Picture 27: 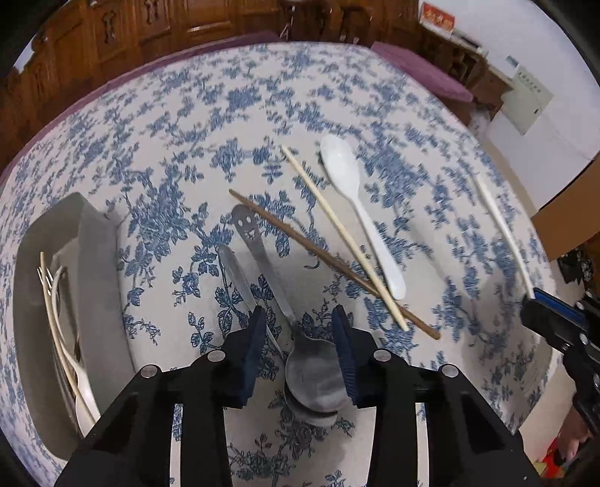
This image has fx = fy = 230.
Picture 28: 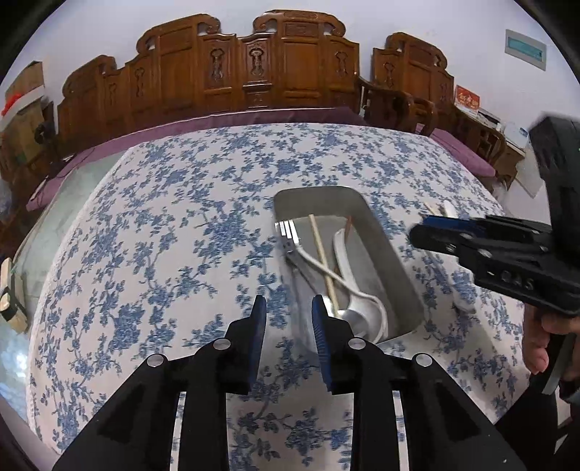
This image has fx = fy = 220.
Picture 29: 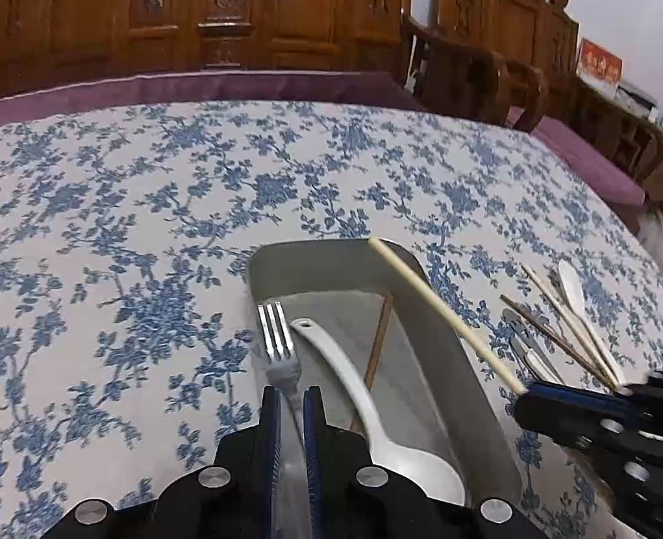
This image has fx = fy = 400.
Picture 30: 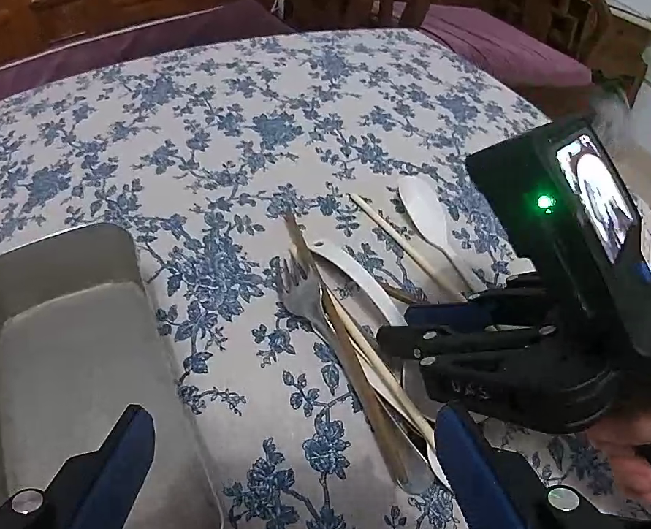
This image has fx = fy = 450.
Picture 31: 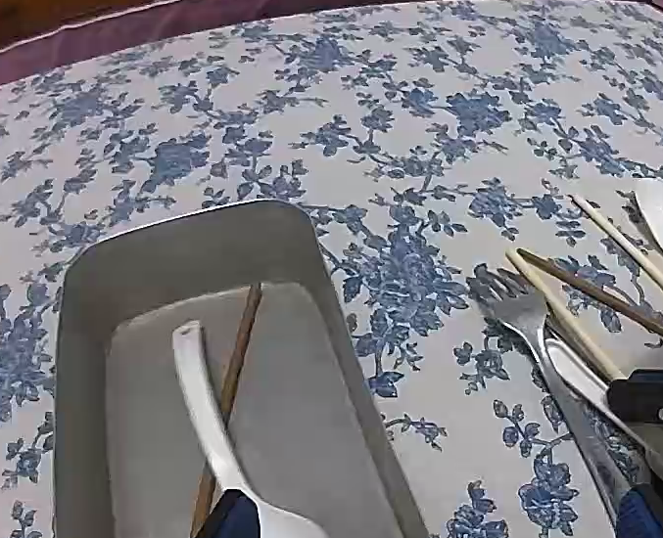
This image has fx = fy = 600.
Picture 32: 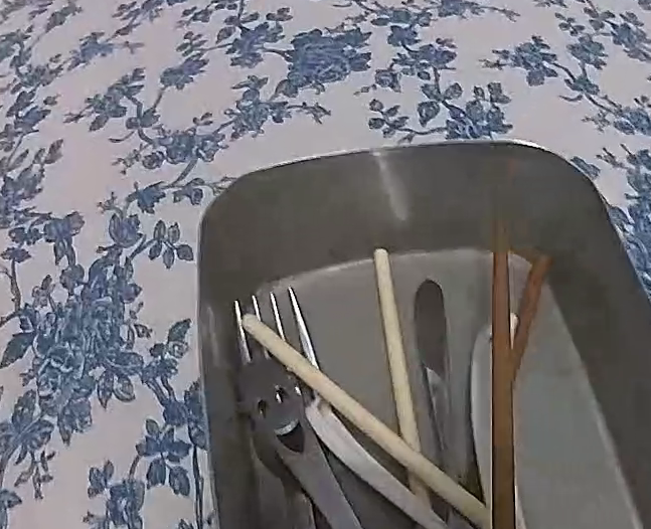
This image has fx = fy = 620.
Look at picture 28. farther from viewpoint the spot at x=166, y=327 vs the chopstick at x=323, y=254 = The chopstick at x=323, y=254.
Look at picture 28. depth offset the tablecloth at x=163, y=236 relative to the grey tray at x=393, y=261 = 7.1 cm.
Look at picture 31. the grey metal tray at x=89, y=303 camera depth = 28.3 cm.
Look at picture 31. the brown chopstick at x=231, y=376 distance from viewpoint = 28.2 cm.
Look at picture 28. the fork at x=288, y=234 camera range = 28.5 cm.
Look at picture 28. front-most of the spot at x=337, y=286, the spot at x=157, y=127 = The spot at x=337, y=286.
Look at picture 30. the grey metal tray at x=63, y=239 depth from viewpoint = 24.5 cm.
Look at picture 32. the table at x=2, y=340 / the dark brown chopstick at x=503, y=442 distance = 20.4 cm.
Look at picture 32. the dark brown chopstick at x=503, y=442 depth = 13.2 cm.
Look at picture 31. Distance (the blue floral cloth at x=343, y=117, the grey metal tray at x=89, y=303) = 25.3 cm.
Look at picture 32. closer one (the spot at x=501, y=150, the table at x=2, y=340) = The spot at x=501, y=150.
